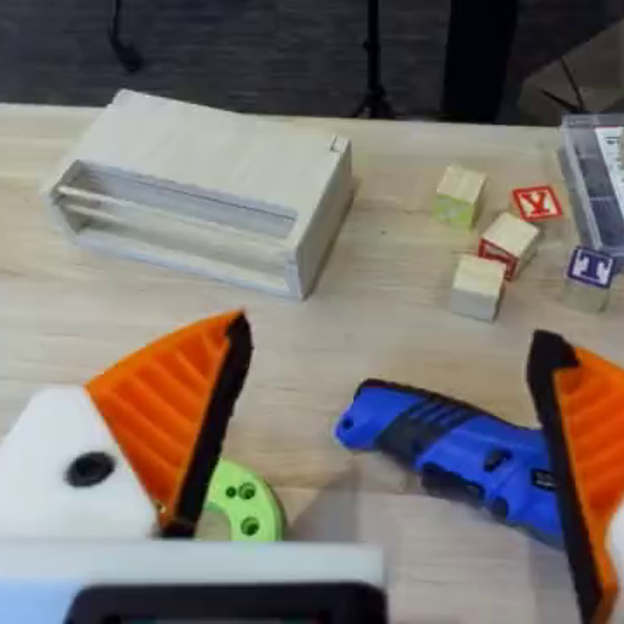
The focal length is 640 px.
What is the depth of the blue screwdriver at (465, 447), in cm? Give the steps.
Physical size ≈ 5.4 cm
Edges: (444, 496), (482, 411)
Size in the image = √((482 - 444)² + (496 - 411)²) = 93 px
Depth = focal length · physical size / size in the image = 640 · 5.4 / 93 = 37.2 cm
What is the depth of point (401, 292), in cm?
44.2
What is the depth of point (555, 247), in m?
0.463
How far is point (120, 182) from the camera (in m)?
0.445
